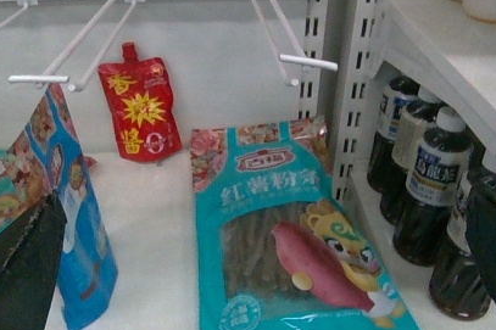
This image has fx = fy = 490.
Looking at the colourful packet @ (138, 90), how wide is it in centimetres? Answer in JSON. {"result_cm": 9.1}
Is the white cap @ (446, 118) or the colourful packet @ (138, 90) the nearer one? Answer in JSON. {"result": "white cap"}
